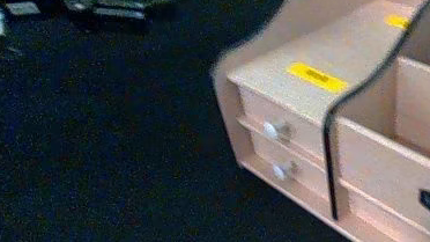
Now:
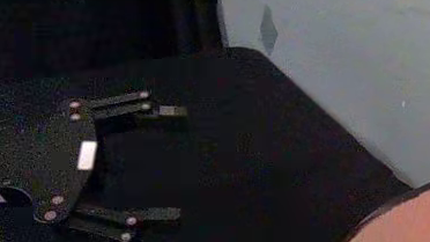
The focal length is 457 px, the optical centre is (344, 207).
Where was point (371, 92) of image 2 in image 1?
out of view
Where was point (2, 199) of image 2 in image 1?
[36, 9]
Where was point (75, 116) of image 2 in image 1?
out of view
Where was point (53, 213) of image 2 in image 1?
[81, 5]
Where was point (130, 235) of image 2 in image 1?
[142, 14]
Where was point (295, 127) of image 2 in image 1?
[240, 1]
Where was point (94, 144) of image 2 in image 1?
out of view
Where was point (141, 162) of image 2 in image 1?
[115, 43]
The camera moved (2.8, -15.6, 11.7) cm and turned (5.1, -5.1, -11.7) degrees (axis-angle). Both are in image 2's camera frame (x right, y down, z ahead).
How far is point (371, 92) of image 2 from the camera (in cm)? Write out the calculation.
Match in image 1: out of view, so can't triangulate
Depth by eye ≈ 49.8 cm
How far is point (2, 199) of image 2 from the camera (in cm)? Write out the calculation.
Match in image 1: (36, 9)
Lens distortion: small
Without the rotation = (36, 9) rotated by (-5.1, 5.1, 11.7) degrees = (139, 15)
Parallax in y = 15 - 199 = -184 px
Pixels from centre = 15 - 207 = -192 px
Depth = (focal length * move down - pixels from centre * move ahead) / parallax = (457 * (-15.6) - (-192) * 11.7) / (-184) = (-7129.2 - (-2246.4)) / (-184) = -4882.8 / (-184) = 26.5 cm
